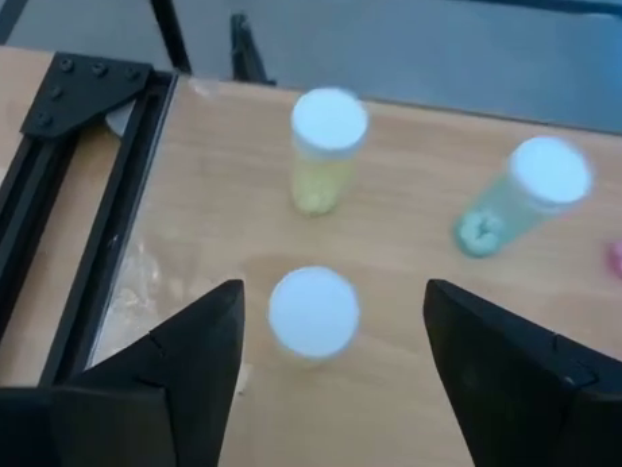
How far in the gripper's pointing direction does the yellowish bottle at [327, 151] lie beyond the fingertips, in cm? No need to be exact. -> 6
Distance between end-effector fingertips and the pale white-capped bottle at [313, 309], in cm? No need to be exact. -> 2
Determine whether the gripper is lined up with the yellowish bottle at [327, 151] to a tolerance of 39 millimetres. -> Yes
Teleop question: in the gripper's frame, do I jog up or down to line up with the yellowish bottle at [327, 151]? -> up
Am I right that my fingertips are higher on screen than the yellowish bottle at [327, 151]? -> No
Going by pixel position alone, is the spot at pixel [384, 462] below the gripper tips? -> Yes
